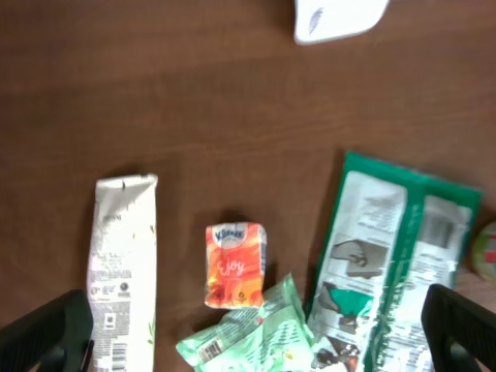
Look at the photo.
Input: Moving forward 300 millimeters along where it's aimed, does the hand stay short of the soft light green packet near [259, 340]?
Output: no
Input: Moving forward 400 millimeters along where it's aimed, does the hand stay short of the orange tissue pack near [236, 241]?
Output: no
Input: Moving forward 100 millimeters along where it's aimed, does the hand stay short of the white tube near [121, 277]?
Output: yes
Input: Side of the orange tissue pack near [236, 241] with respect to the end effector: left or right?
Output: left
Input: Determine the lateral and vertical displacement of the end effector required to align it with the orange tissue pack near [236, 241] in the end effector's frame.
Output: 2.1 centimeters left, 11.0 centimeters down
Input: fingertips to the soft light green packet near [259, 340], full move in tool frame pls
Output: 0.1 centimeters right, 18.3 centimeters down, 13.7 centimeters forward
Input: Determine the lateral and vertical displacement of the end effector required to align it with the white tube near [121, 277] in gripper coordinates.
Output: 12.5 centimeters left, 13.6 centimeters down
